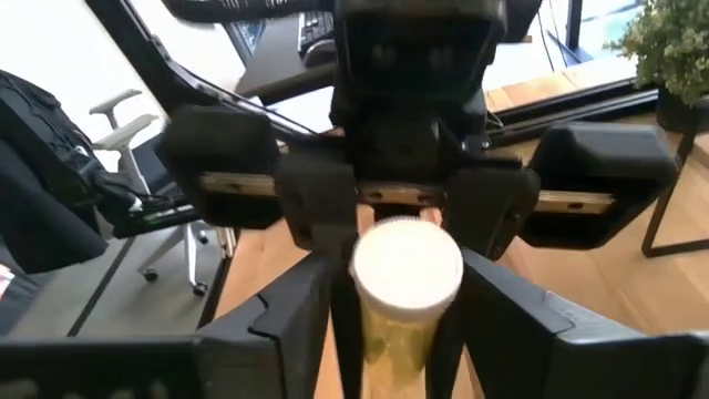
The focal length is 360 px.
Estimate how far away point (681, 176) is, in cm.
42.3
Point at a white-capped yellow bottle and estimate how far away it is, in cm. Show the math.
Pixel: (407, 256)
Endpoints: (363, 312), (452, 299)
Size in pixels = √((452 - 363)² + (312 - 299)²) = 90 px
Physical size ≈ 2.3 cm
Distance = focal length × physical size / size in pixels = 360 × 2.3 / 90 = 9.2 cm
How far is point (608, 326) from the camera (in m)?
0.061
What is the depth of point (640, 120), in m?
0.513
